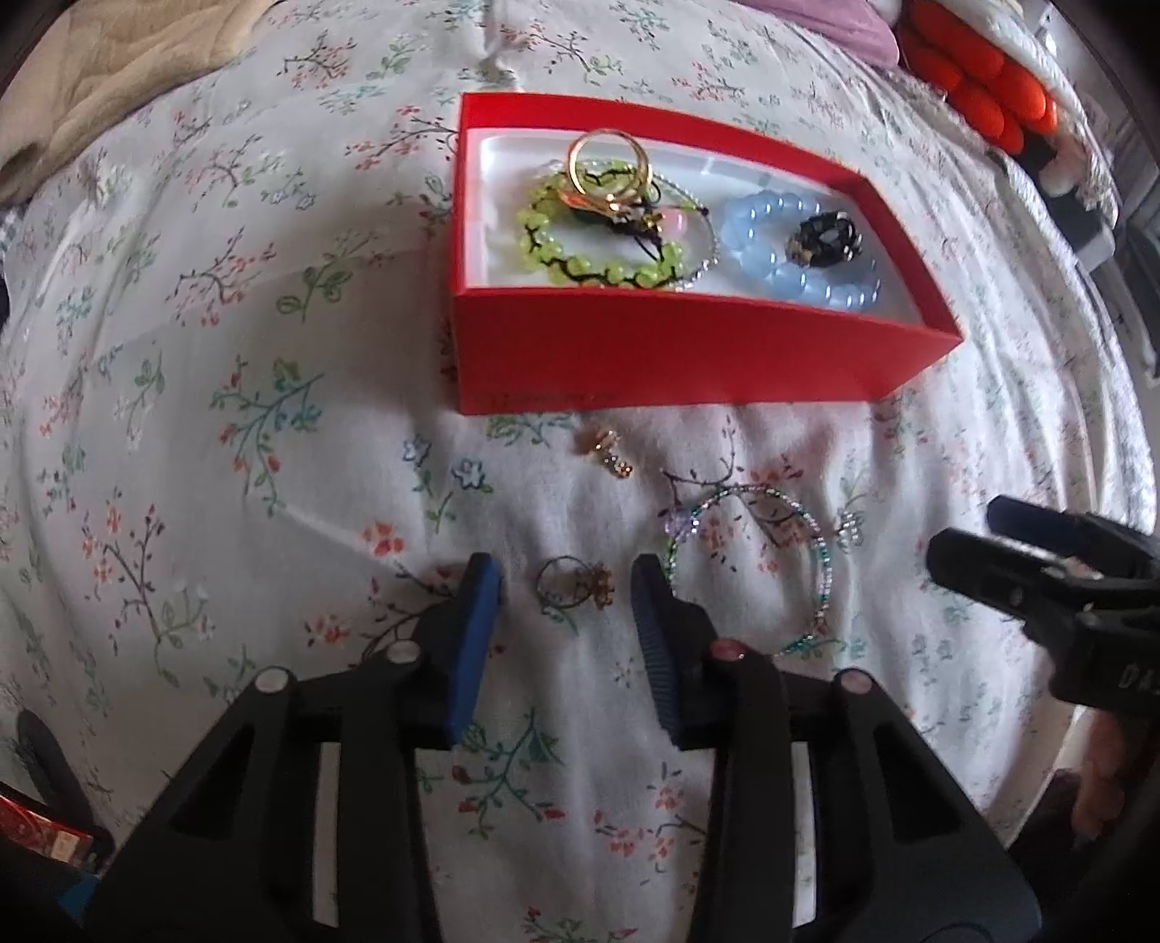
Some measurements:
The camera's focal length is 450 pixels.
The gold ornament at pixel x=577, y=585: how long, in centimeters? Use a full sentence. In the real world, the longest dimension of the gold ornament at pixel x=577, y=585 is about 2.3 centimeters.
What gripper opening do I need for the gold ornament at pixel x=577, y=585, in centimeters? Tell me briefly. The gold ornament at pixel x=577, y=585 is roughly 1.5 centimeters across.
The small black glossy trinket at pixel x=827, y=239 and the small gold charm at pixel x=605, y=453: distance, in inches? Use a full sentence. The small gold charm at pixel x=605, y=453 lies at a distance from the small black glossy trinket at pixel x=827, y=239 of about 4.7 inches.
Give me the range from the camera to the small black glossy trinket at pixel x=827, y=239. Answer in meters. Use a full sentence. The distance from the camera to the small black glossy trinket at pixel x=827, y=239 is 0.133 meters.
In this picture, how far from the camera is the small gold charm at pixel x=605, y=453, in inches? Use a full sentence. The small gold charm at pixel x=605, y=453 sits 5.4 inches from the camera.
